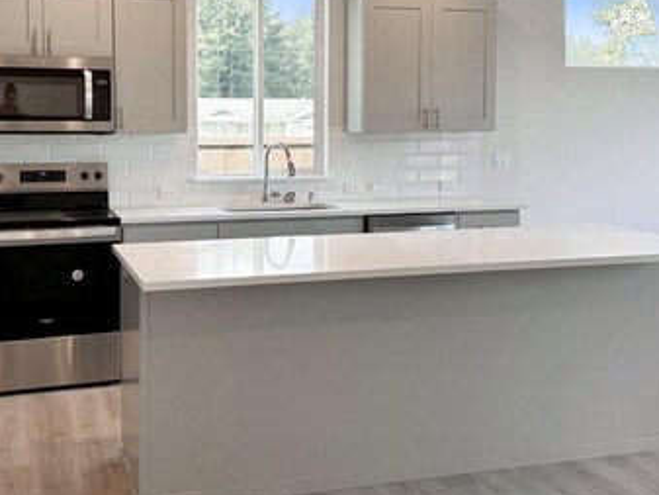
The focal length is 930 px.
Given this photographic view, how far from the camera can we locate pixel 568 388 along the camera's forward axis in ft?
12.6

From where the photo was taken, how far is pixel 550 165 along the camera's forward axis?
653 cm

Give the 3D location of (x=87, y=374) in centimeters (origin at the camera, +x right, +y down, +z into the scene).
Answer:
(-128, 67, 486)

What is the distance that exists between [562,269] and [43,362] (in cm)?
267

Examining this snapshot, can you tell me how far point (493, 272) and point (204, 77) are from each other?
2.74m

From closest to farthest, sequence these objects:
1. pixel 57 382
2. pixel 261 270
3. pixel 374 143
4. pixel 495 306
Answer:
1. pixel 261 270
2. pixel 495 306
3. pixel 57 382
4. pixel 374 143

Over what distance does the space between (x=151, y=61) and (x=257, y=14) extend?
38.0 inches

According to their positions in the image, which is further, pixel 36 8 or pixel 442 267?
pixel 36 8

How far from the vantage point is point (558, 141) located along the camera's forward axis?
21.5 ft

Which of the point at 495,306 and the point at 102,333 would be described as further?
the point at 102,333

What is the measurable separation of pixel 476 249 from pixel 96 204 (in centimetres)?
258

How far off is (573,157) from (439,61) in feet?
4.64

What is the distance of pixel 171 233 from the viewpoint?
4.95 m

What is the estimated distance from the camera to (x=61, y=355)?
15.7ft

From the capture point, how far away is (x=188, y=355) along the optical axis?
3247 mm

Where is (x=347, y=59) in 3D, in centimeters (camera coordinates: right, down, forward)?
(11, -119, 585)

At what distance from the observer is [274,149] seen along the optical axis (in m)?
5.88

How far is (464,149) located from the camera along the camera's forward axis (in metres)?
6.28

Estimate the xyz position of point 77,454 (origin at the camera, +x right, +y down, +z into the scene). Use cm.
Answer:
(-106, 87, 387)

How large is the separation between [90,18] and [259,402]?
8.59ft

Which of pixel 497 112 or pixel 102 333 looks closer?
pixel 102 333

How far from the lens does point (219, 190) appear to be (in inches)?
224

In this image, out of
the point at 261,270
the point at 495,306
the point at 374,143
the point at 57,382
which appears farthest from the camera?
the point at 374,143
